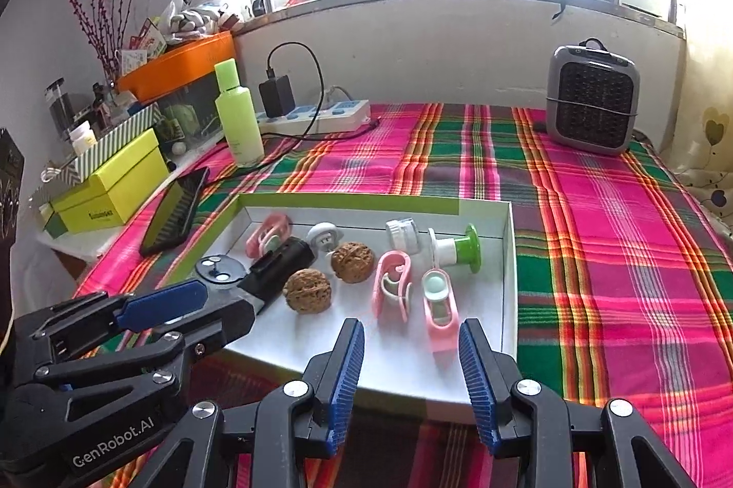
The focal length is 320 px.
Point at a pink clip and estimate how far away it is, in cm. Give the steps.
Position in the image: (391, 283)
Edge pixels: (374, 284), (410, 287)
Size in the image = √((410 - 374)² + (287 - 284)²) = 36 px
Actual size ≈ 2.3 cm
Depth = focal length · actual size / size in the image = 320 · 2.3 / 36 = 20.4 cm
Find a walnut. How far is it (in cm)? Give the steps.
Position in the image: (306, 290)
Edge pixels: (307, 268), (307, 313)
Size in the image = 313 - 268 = 45 px
Actual size ≈ 2.8 cm
Depth = focal length · actual size / size in the image = 320 · 2.8 / 45 = 19.9 cm
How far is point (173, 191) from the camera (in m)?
0.351
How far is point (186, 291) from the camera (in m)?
0.144
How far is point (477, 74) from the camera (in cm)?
52.0
